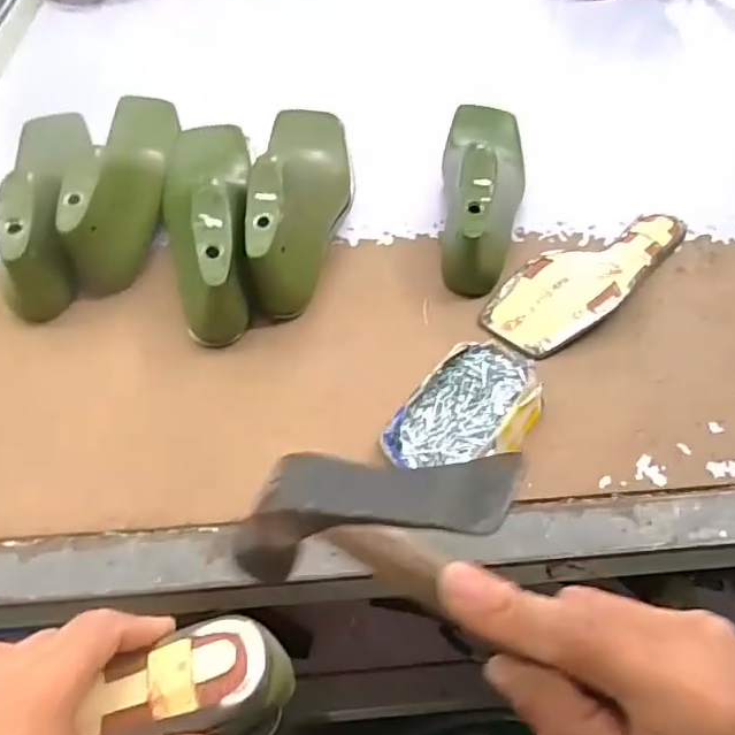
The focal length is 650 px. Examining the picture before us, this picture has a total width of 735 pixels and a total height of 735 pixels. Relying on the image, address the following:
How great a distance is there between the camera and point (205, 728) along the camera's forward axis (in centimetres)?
30.7

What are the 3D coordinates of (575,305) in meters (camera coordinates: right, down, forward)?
(0.169, -0.051, 0.525)

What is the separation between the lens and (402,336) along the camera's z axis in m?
0.538

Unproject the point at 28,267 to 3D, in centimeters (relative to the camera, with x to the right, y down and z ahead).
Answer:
(-26.4, -7.8, 50.6)

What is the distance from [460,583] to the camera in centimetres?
20.4

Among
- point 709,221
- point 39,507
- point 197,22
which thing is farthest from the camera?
point 197,22

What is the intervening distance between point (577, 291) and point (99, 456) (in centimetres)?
39.4

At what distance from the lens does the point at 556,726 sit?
0.214 m

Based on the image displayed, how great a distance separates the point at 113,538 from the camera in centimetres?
42.9

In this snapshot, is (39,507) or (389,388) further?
(389,388)

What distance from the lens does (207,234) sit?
1.605ft

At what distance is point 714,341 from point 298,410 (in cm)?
34.3

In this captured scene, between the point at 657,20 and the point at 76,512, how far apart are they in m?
1.062

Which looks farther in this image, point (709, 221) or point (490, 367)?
point (709, 221)

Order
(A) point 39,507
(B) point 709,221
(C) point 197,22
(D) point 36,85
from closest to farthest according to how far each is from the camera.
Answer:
1. (A) point 39,507
2. (B) point 709,221
3. (D) point 36,85
4. (C) point 197,22

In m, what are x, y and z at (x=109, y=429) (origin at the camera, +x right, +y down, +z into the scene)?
(-0.195, 0.047, 0.491)

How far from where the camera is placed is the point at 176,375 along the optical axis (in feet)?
1.734

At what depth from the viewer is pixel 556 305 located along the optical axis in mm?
526

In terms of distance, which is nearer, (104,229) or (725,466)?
(725,466)

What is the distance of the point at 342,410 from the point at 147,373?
16.2 cm

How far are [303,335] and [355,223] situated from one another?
15.0 centimetres

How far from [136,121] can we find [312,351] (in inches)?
12.80

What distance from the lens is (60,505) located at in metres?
0.449
